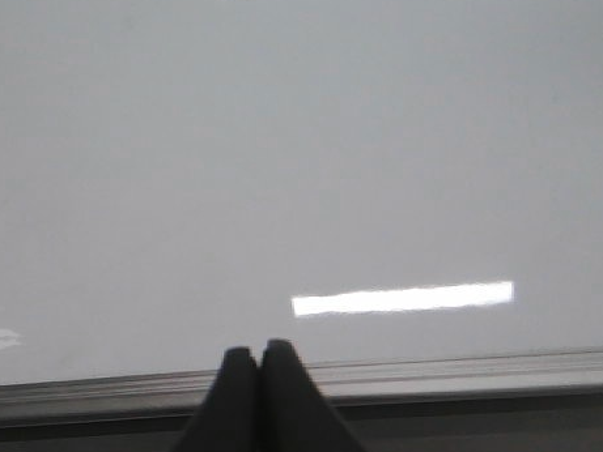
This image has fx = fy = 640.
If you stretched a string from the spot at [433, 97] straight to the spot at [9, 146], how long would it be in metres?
0.239
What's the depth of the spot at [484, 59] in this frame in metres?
0.343
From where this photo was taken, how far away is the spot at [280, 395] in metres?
0.093
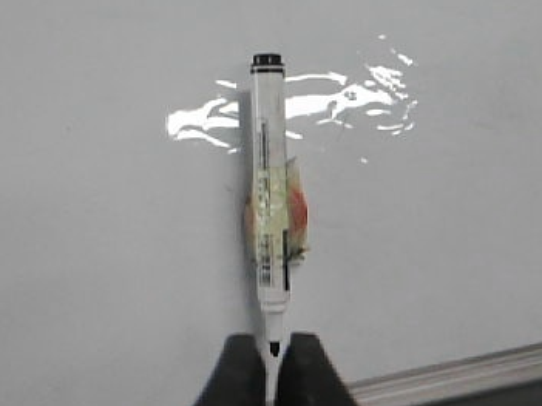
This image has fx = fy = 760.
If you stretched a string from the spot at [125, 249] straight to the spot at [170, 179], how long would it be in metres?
0.037
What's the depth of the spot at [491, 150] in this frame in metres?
0.377
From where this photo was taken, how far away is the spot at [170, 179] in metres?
0.348
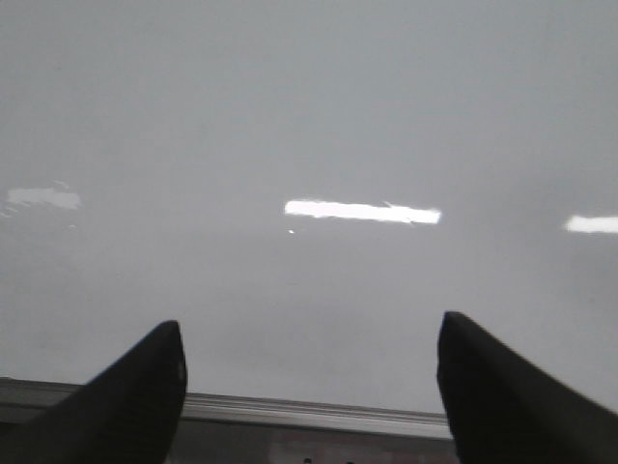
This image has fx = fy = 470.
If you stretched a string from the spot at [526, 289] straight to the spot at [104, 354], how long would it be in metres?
0.322
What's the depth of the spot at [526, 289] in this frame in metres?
0.351
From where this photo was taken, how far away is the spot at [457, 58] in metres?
0.352
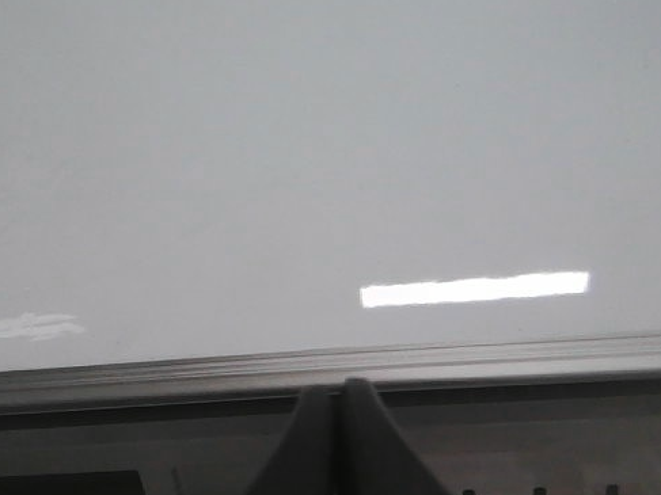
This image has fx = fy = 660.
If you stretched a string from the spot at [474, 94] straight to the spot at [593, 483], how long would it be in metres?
0.222
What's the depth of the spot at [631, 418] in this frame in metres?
0.335
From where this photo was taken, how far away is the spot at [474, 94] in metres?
0.327
